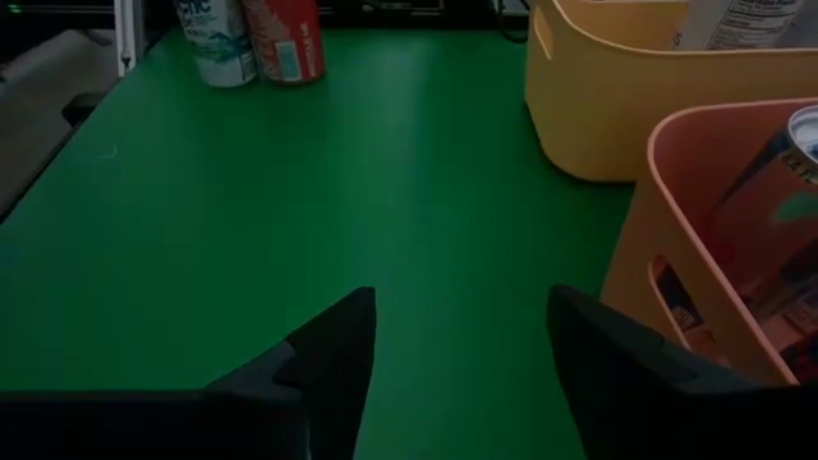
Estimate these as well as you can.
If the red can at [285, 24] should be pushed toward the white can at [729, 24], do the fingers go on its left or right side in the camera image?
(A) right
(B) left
(B) left
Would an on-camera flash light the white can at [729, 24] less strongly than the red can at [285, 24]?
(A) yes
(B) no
(B) no
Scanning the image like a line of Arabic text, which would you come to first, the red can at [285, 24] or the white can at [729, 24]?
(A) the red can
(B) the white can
(B) the white can
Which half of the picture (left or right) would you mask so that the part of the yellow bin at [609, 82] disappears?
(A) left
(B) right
(B) right
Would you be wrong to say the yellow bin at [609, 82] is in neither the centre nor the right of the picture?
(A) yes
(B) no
(A) yes
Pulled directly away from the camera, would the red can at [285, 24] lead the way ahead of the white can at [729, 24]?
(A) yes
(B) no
(A) yes
